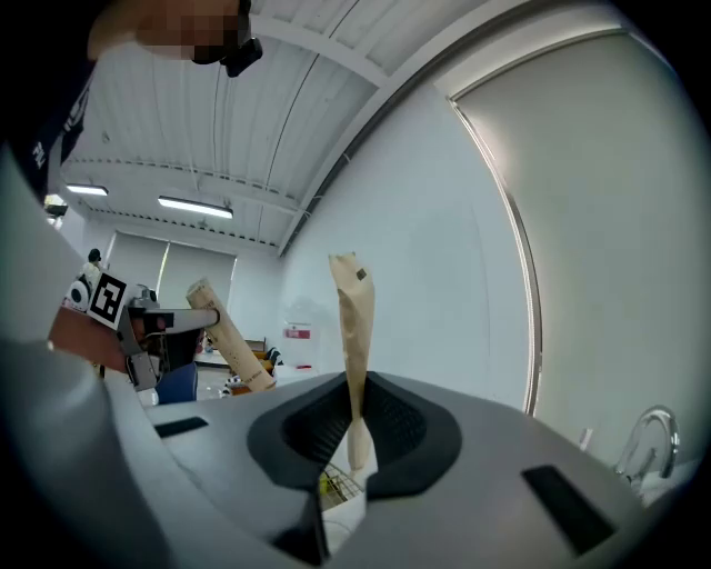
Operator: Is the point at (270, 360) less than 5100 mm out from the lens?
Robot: Yep
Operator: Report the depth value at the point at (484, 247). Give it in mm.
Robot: Approx. 398 mm
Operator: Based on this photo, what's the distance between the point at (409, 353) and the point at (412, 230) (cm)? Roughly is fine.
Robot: Approx. 47 cm
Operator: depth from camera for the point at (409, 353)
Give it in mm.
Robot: Approx. 555 mm
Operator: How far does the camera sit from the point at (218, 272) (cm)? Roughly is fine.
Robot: Approx. 324 cm
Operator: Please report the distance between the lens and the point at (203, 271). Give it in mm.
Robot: Approx. 3049 mm
